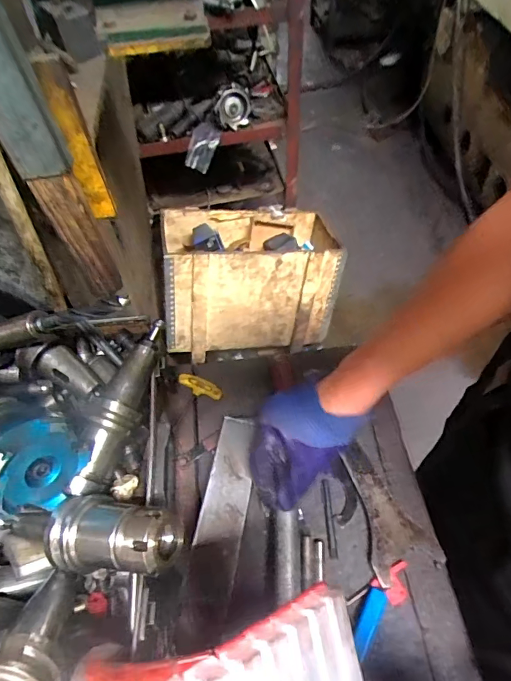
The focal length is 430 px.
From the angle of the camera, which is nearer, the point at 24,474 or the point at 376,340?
the point at 24,474

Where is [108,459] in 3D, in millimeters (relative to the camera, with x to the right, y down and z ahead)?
(-141, 115, 415)

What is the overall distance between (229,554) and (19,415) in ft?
0.768

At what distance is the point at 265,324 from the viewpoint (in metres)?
1.310

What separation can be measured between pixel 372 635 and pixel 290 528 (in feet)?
0.370

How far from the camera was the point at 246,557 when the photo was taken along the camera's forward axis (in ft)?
1.433

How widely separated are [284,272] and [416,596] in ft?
3.000

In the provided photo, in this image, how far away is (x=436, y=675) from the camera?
0.376 metres

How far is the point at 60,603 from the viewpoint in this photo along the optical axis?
33.5 centimetres

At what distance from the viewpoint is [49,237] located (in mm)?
437

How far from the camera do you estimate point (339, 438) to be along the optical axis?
38.4cm

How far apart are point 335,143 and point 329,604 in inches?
84.53

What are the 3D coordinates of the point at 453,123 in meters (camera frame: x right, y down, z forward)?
(0.779, -0.855, 1.695)

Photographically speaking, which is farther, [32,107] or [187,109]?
[187,109]

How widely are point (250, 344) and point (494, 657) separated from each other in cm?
104.0

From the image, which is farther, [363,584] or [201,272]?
[201,272]

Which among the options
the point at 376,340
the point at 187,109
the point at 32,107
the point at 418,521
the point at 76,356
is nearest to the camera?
the point at 32,107

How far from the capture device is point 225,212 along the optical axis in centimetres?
132.3

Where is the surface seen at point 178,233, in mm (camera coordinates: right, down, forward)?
(-238, -334, 1342)

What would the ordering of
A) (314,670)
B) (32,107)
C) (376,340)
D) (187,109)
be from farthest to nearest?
(187,109)
(376,340)
(32,107)
(314,670)

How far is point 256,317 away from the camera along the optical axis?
4.226 ft

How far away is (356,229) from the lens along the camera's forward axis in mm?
2119

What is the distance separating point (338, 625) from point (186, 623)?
195mm
